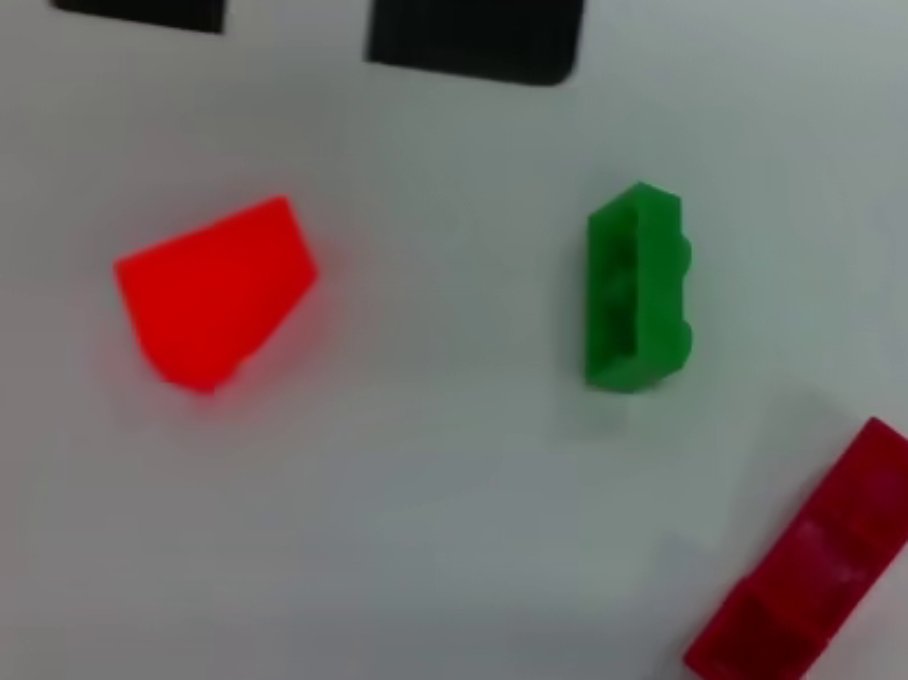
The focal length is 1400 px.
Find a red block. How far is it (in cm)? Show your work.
Position in the image: (789, 609)
Opposite edges: (780, 539), (858, 600)
Size in the image = √((858 − 780)² + (600 − 539)²) = 99 px
Physical size ≈ 1.4 cm
Distance = focal length × physical size ÷ size in the image = 1400 × 1.4 ÷ 99 = 19.8 cm
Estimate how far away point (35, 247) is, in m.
0.252
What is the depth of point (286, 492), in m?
0.231
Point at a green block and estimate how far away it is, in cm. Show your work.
Position in the image: (639, 340)
Opposite edges: (638, 183), (638, 388)
Size in the image = 388 − 183 = 205 px
Physical size ≈ 3.3 cm
Distance = focal length × physical size ÷ size in the image = 1400 × 3.3 ÷ 205 = 22.5 cm
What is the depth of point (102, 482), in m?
0.235
